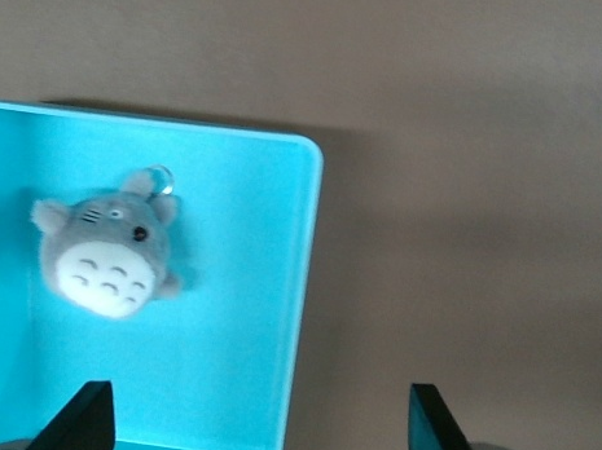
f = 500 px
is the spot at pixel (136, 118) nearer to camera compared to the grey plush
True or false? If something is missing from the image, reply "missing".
true
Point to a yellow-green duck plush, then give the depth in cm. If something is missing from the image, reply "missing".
missing
